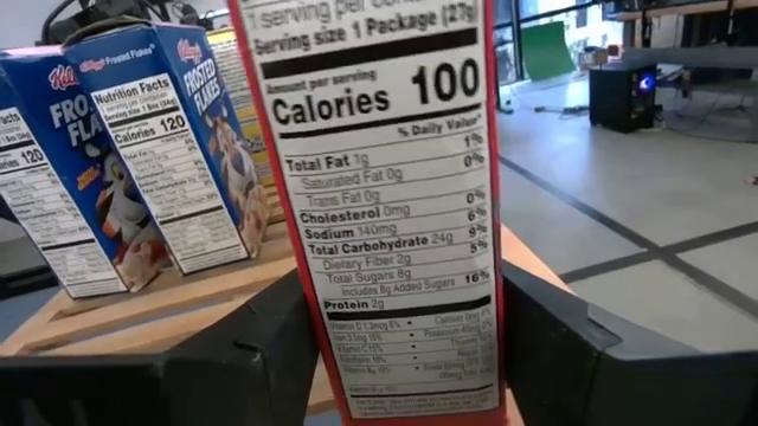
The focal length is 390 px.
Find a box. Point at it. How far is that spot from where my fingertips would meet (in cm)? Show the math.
Where the fingertips would meet: pixel (413, 277), depth ≈ 10.9 cm
Box: pixel (146, 66), depth ≈ 16.4 cm
Ahead = object depth - fingertip depth = 16.4 - 10.9 = 5.5 cm
Right of the fingertips ≈ -10.8 cm
Down from the fingertips ≈ -8.0 cm
Distance = sqrt(ahead^2 + right^2 + down^2) = sqrt(5.5^2 + (-10.8)^2 + (-8.0)^2) = 14.5 cm
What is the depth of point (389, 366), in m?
0.085
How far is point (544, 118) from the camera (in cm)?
384.7
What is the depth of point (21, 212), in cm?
18.3
